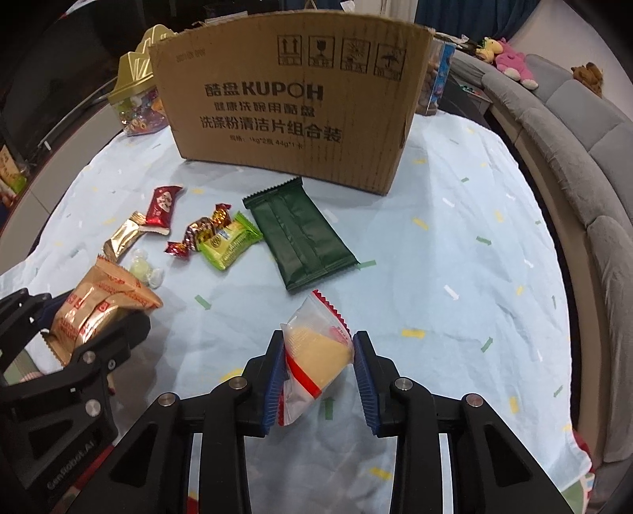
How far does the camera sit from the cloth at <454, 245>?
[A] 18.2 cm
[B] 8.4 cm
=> [A]
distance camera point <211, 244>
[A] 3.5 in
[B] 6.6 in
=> [B]
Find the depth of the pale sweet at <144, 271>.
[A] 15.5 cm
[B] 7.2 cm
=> [A]
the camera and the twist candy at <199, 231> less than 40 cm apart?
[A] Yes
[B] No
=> [A]
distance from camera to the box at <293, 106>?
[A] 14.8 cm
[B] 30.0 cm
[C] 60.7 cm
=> [A]
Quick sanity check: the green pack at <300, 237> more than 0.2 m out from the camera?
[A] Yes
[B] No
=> [B]
